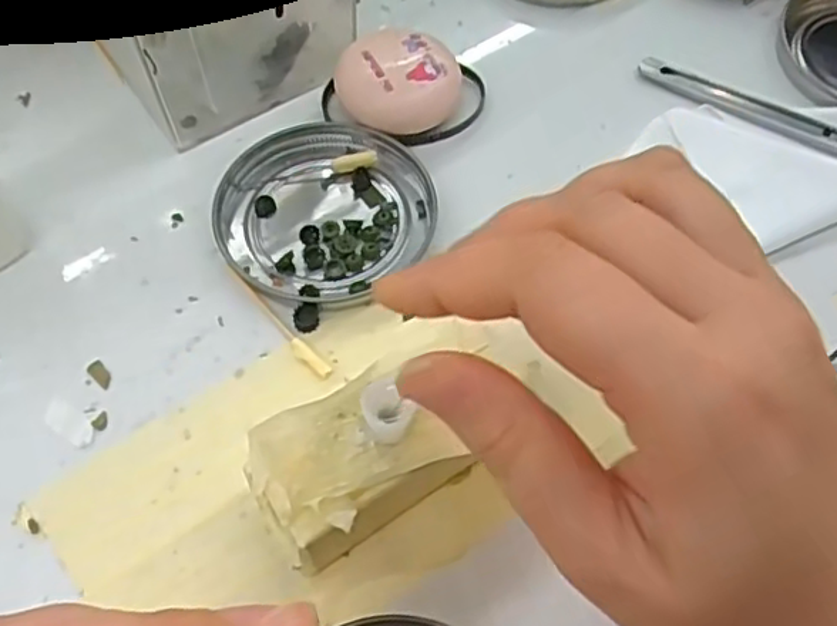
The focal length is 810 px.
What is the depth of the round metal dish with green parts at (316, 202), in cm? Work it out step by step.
Edge pixels: (210, 215), (438, 215)
Actual size: about 8.5 cm
Size in pixels = 438 - 210 = 228 px
Distance = focal length * actual size / size in pixels = 810 * 8.5 / 228 = 30.2 cm
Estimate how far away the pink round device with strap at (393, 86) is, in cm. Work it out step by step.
Edge pixels: (321, 95), (485, 94)
Actual size: about 6.4 cm
Size in pixels = sqrt((485 - 321)^2 + (95 - 94)^2) = 164 px
Distance = focal length * actual size / size in pixels = 810 * 6.4 / 164 = 31.6 cm
